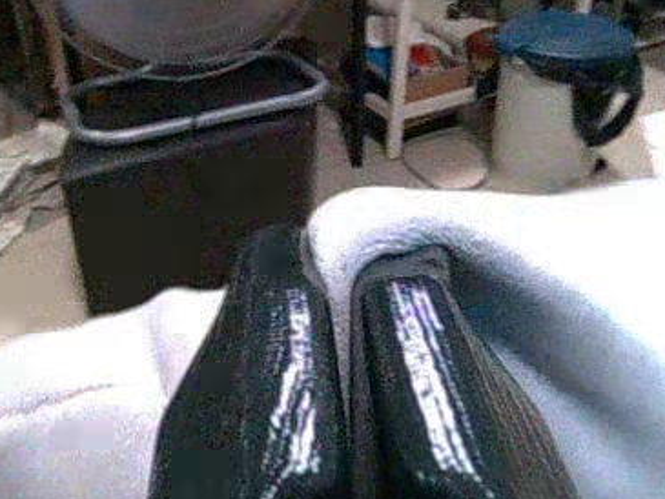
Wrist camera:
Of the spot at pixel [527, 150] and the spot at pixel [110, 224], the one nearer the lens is the spot at pixel [110, 224].
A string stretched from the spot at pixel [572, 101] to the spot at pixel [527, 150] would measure 13.2 centimetres.
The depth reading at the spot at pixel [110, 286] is 106.5 centimetres.
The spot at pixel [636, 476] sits 9.4 centimetres from the camera.
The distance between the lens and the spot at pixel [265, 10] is 102.5 centimetres.
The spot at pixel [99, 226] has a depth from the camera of 99.7 centimetres.
